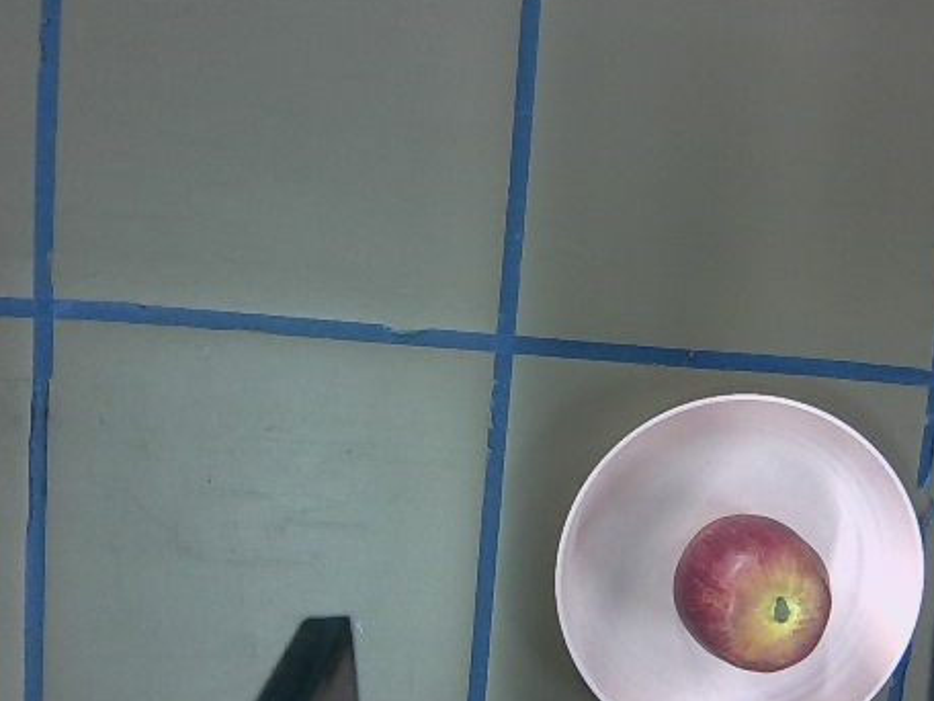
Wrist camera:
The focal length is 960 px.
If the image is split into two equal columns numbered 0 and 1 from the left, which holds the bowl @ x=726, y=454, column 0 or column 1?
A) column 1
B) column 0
A

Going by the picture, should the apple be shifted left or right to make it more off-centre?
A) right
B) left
A

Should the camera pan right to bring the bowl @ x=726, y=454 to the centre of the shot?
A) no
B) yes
B

